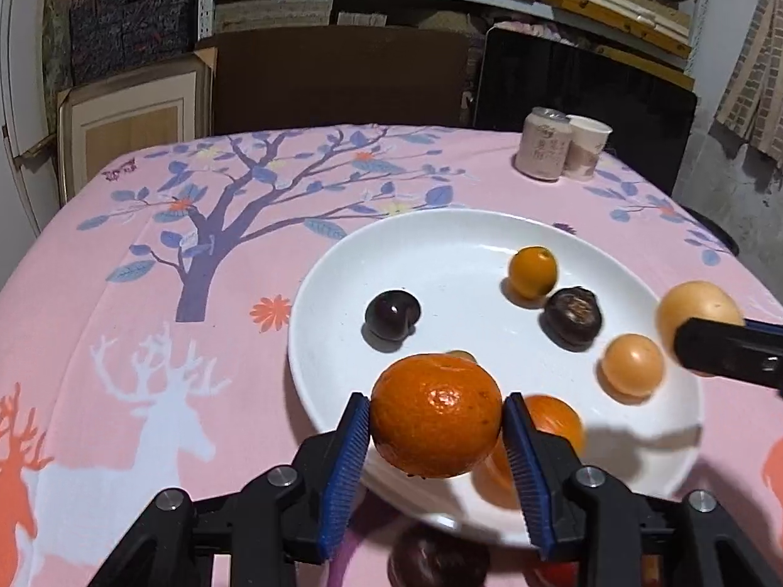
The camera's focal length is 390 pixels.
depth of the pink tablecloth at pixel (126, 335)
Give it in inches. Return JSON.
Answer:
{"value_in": 7.9}
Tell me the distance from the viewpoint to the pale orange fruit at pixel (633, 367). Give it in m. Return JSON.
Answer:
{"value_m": 0.211}
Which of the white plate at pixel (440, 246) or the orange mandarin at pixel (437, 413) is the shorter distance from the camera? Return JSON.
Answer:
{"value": "orange mandarin"}
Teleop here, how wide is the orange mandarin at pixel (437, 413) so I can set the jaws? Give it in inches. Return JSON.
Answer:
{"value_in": 1.6}
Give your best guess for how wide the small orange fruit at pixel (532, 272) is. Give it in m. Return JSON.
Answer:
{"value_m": 0.036}
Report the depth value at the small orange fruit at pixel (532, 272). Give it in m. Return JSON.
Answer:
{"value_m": 0.261}
